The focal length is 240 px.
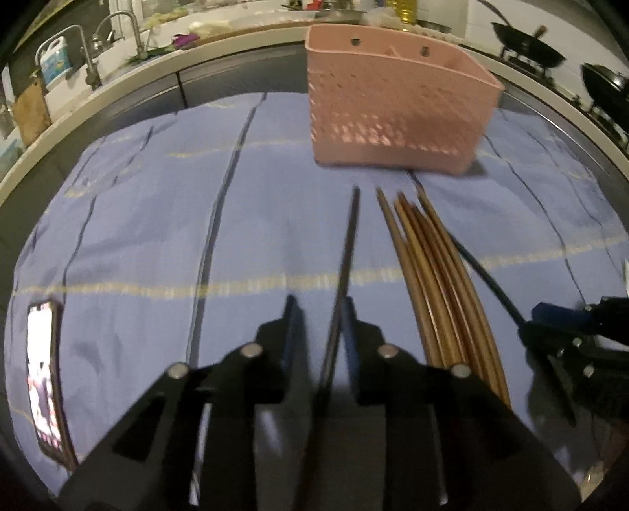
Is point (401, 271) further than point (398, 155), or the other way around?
point (398, 155)

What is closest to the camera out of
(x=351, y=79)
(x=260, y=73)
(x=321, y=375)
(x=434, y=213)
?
(x=321, y=375)

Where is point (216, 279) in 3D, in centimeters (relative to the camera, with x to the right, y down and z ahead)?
(-6.4, 1.9, 14.4)

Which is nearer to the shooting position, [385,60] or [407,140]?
[385,60]

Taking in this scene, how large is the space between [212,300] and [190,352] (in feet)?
0.117

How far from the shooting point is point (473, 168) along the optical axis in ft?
0.700

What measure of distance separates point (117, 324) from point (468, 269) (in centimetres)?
25.1

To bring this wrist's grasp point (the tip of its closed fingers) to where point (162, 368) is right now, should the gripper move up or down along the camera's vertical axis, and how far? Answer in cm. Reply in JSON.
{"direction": "down", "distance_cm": 3.6}

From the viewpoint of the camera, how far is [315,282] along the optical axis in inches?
5.68

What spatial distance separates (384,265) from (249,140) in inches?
7.41

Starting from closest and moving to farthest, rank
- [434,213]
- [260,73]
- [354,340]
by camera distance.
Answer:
[354,340] < [434,213] < [260,73]

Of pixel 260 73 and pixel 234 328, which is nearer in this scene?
pixel 234 328

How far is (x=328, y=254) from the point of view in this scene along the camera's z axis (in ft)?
0.509

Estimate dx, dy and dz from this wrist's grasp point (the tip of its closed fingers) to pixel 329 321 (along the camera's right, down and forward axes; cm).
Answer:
(0.6, 0.6, 0.1)

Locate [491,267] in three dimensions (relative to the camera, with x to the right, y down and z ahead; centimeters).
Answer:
(13.2, 1.5, 15.0)

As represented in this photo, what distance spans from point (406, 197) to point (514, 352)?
0.147 meters

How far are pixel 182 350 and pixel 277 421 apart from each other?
0.222 ft

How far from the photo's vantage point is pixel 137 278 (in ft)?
0.459

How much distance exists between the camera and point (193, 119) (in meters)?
0.279

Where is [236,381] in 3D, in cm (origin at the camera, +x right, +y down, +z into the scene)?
(-2.4, 3.9, 6.1)

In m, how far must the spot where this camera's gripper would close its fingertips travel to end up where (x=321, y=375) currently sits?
0.035

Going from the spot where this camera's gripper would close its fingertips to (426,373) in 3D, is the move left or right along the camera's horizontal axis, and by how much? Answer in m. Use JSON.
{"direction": "right", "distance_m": 0.037}

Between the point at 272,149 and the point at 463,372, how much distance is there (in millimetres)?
231

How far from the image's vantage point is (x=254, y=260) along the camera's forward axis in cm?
15.2

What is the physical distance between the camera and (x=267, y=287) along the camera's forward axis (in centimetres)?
14.2

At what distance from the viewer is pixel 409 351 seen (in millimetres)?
121

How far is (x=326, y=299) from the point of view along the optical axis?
0.138 metres
